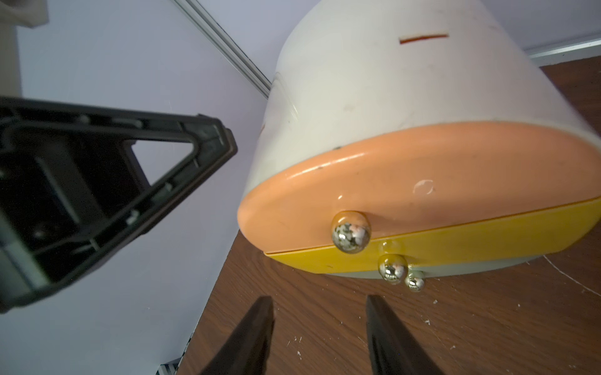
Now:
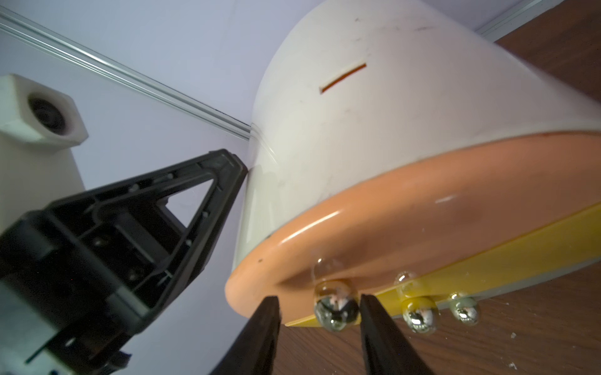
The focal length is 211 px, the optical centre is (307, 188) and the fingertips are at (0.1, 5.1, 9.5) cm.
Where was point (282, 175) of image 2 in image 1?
[350, 101]
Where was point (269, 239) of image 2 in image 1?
[338, 150]
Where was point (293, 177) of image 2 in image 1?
[365, 104]
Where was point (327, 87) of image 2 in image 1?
[406, 41]
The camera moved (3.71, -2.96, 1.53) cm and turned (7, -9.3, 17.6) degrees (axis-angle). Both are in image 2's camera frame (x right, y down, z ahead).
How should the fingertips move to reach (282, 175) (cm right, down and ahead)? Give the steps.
Same point in image 1: (350, 101)
Lens distortion: small
With the camera's turn undone = (350, 101) rotated by (-7, 9.3, -17.6) degrees = (359, 113)
Disparity in x = 359 - 282 = 77 px
Pixels from centre = 359 - 307 = 52 px
Depth = (focal length * move right - pixels from centre * move ahead) / disparity = (211 * 3.71 - 52 * 1.53) / 77 = (782.81 - 79.56) / 77 = 703.25 / 77 = 9.1 cm
Right of the camera = (x - centre x) * depth / focal length = (282 - 307) * 9.1 / 211 = -1.1 cm
Down from the camera = (y - centre y) * depth / focal length = (175 - 188) * 9.1 / 211 = -0.6 cm
From the fingertips = (right, down, depth) - fingertips = (-1.1, -0.6, 9.1) - (0.1, 5.1, 9.5) = (-1.2, -5.7, -0.4) cm
Would closing now pinch that exact spot? no
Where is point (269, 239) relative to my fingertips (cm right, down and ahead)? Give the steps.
Same point in image 1: (338, 150)
Lens distortion: small
With the camera's turn undone = (338, 150) rotated by (-7, 9.3, -17.6) degrees = (363, 162)
Disparity in x = 363 - 269 = 94 px
Pixels from centre = 363 - 307 = 56 px
Depth = (focal length * move right - pixels from centre * move ahead) / disparity = (211 * 3.71 - 56 * 1.53) / 94 = (782.81 - 85.68) / 94 = 697.13 / 94 = 7.4 cm
Right of the camera = (x - centre x) * depth / focal length = (269 - 307) * 7.4 / 211 = -1.3 cm
Down from the camera = (y - centre y) * depth / focal length = (239 - 188) * 7.4 / 211 = 1.8 cm
From the fingertips = (right, down, depth) - fingertips = (-1.3, 1.8, 7.4) - (0.1, 5.1, 9.5) = (-1.4, -3.3, -2.1) cm
Would closing now pinch that exact spot? no
